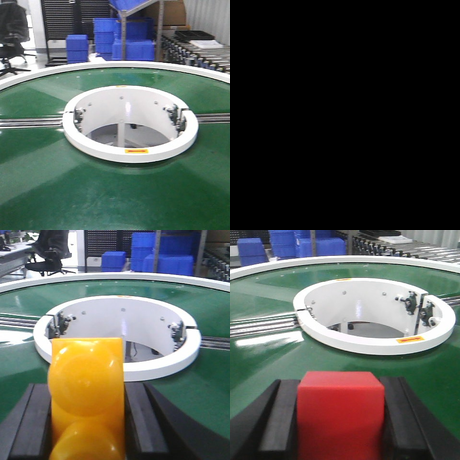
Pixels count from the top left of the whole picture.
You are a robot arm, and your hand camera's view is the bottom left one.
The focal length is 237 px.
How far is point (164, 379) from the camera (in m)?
0.640
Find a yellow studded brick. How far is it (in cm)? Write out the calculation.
Location: (86, 373)
Edges: (50, 398), (124, 398)
Size in pixels = 124 - 50 = 74 px
True size ≈ 3.1 cm
Depth = focal length * true size / size in pixels = 237 * 3.1 / 74 = 9.9 cm
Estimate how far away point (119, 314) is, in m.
1.190
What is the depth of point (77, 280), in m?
1.641
